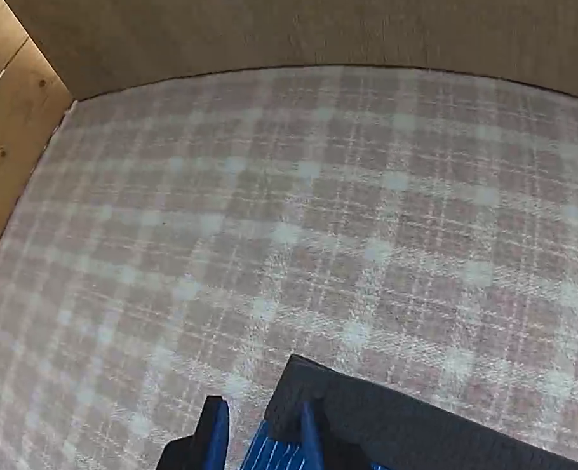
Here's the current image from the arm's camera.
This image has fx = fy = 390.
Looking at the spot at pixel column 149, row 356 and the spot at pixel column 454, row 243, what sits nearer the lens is the spot at pixel column 454, row 243.
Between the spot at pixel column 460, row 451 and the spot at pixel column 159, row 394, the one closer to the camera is the spot at pixel column 460, row 451.
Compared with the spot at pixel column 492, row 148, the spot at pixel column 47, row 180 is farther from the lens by 0.141 meters.
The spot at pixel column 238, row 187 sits 0.230 meters from the camera.
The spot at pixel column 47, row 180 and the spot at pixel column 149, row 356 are 0.237 meters apart.
